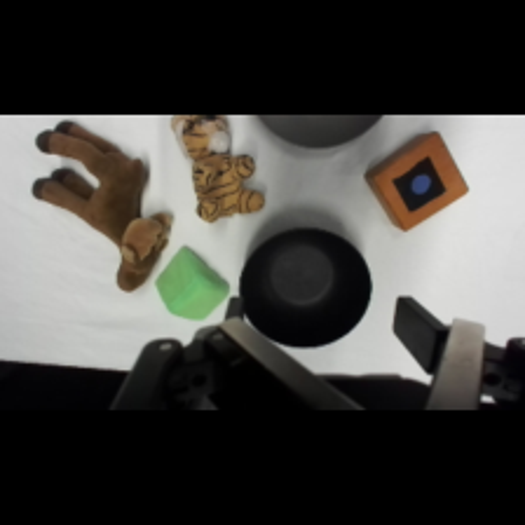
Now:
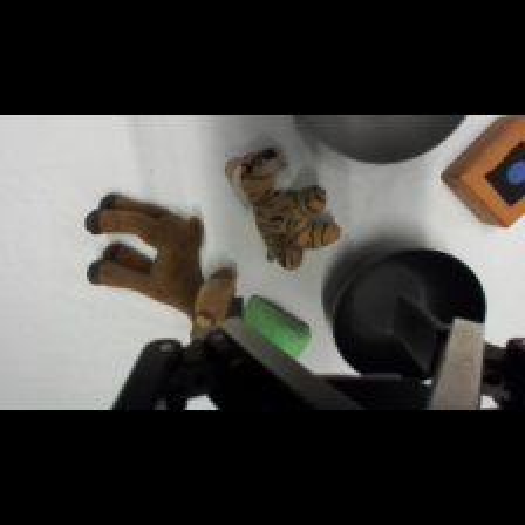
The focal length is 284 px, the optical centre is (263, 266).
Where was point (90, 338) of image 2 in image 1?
[30, 252]
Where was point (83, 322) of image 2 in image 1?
[26, 235]
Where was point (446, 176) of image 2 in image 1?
[368, 176]
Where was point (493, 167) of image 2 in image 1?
[401, 174]
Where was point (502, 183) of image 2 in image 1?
[407, 191]
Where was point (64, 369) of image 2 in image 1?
[2, 275]
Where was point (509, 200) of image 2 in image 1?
[410, 207]
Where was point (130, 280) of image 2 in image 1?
[69, 201]
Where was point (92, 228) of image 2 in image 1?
[42, 146]
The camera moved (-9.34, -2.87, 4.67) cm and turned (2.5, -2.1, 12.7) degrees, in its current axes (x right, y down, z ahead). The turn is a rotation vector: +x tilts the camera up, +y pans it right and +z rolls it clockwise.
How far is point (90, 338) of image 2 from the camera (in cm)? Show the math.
In image 1: (30, 252)
Lens distortion: small
With the camera's turn undone = (30, 252) rotated by (-2.5, 2.1, -12.7) degrees = (50, 314)
Parallax in x = 50 − 90 = -40 px
Pixels from centre = 50 − 263 = -213 px
Depth = (focal length × move right − pixels from centre × move ahead) / parallax = (284 × (-9.34) − (-213) × 4.67) / (-40) = (-2652.56 − (-994.71)) / (-40) = -1657.85 / (-40) = 41.4 cm
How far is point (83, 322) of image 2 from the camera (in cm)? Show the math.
In image 1: (26, 235)
Lens distortion: small
With the camera's turn undone = (26, 235) rotated by (-2.5, 2.1, -12.7) degrees = (43, 298)
Parallax in x = 43 − 83 = -40 px
Pixels from centre = 43 − 263 = -220 px
Depth = (focal length × move right − pixels from centre × move ahead) / parallax = (284 × (-9.34) − (-220) × 4.67) / (-40) = (-2652.56 − (-1027.4)) / (-40) = -1625.16 / (-40) = 40.6 cm
